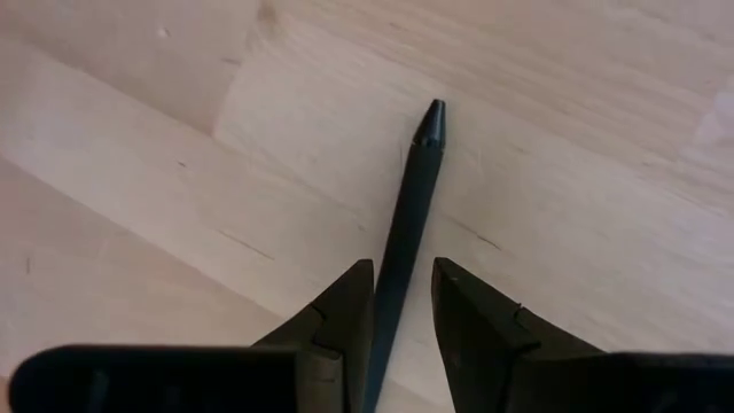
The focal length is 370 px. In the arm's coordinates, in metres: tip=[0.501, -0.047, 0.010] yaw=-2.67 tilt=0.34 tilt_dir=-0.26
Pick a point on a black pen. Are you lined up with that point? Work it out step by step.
Black pen: at (429, 139)
Where the gripper would land: (410, 264)
Error right in the image ≈ 0.006 m
Error up in the image ≈ 0.040 m
Image right, in the arm's axes = (cos(yaw), sin(yaw)) = (cos(-2.67), sin(-2.67)) = (-0.891, -0.454)
Image up, in the arm's axes = (-sin(yaw), cos(yaw)) = (0.454, -0.891)
Move = error right × image right + error up × image up = 0.006 × (-0.891, -0.454) + 0.040 × (0.454, -0.891) = (0.013, -0.038) m
New position = tip + move = (0.501, -0.047) + (0.013, -0.038) = (0.514, -0.085) m
Length of the move = √(0.013² + (-0.038)²) = 0.040 m
Lined up (within 0.02 m)? 0.040 ≥ 0.02, so no
